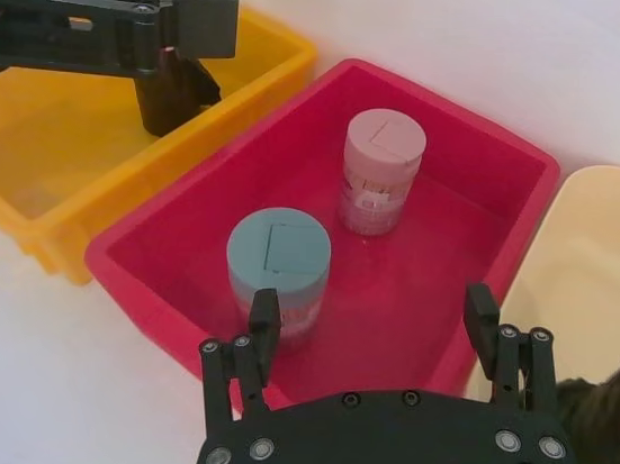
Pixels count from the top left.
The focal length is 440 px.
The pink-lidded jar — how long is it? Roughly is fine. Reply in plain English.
Probably 89 mm.
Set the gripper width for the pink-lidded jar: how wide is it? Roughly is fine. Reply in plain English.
That'd be about 44 mm.
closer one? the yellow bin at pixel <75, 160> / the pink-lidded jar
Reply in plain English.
Closer: the pink-lidded jar
